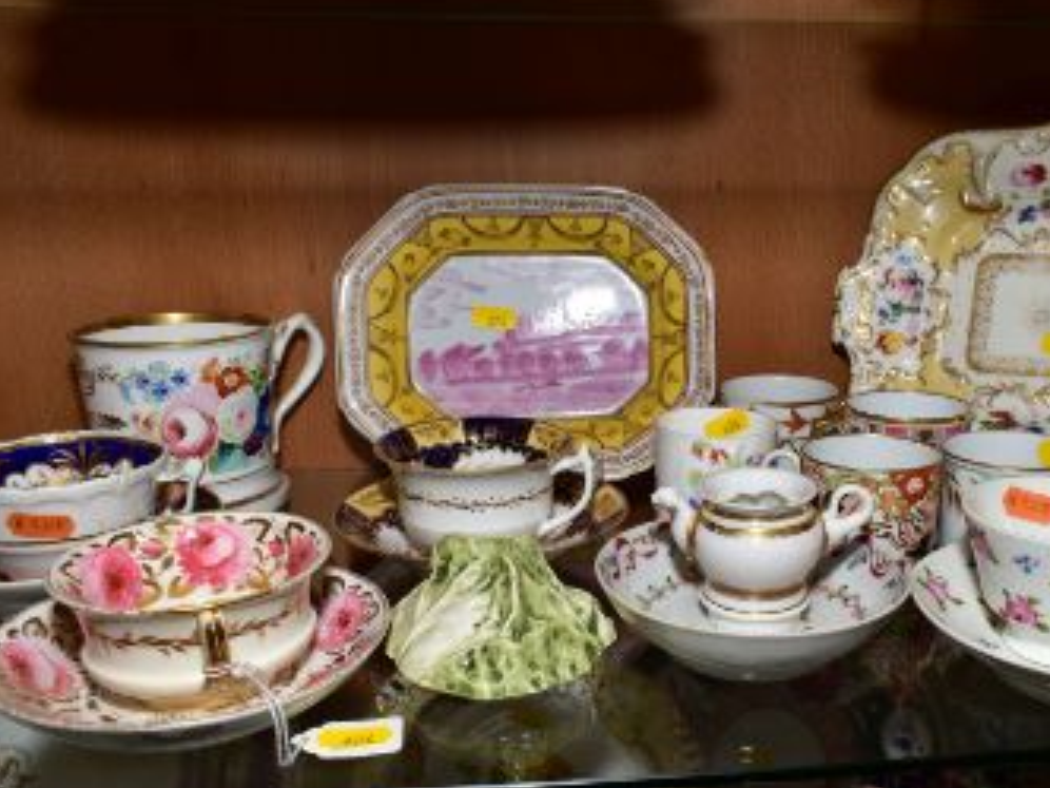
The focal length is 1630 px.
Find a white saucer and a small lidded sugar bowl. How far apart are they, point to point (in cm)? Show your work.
White saucer: at (147, 723), depth ~ 56.0 cm
Small lidded sugar bowl: at (760, 536), depth ~ 61.4 cm
Gap across the image ~ 22.2 cm
Depth gap = 61.4 - 56.0 = 5.4 cm
Total distance = sqrt(gap across the image**2 + depth gap**2) = sqrt(22.2**2 + 5.4**2) = 22.8 cm
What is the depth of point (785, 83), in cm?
80.0
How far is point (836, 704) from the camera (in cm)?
62.8
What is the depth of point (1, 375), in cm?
78.9
